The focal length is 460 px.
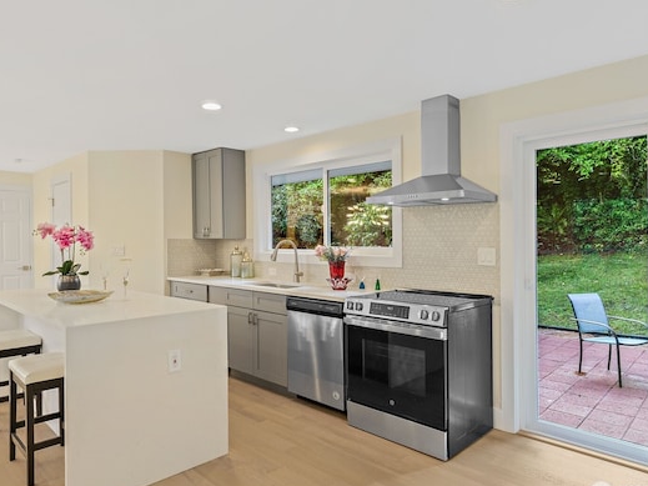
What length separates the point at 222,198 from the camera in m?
5.03

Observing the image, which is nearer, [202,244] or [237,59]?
[237,59]

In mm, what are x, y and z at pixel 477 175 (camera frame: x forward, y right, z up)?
(3324, 1090, 480)

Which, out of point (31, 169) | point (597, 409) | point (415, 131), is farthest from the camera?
point (31, 169)

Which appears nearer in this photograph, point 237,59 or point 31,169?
point 237,59

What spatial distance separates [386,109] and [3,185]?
5.76 metres

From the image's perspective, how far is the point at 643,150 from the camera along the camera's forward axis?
2799mm

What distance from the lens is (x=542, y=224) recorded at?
321 centimetres

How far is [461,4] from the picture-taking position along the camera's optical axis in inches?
81.4

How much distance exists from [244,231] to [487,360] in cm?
302

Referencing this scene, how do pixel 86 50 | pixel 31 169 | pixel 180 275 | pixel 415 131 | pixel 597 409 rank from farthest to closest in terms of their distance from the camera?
pixel 31 169 > pixel 180 275 > pixel 415 131 > pixel 597 409 > pixel 86 50

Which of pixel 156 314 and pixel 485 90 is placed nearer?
pixel 156 314

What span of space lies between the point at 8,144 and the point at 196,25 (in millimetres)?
3699

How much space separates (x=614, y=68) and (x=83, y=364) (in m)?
3.36

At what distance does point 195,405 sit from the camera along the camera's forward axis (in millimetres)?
2657

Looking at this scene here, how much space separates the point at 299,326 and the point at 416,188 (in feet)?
4.68

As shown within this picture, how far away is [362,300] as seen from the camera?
3196mm

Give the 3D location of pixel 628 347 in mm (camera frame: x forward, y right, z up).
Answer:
(2903, 1869, -646)

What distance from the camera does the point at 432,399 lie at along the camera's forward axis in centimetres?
281

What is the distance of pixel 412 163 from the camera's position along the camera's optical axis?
12.1ft

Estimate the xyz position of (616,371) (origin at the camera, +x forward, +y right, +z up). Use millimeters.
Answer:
(2969, 1836, -811)

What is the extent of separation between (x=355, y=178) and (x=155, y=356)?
8.21 ft

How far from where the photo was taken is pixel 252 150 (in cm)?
517
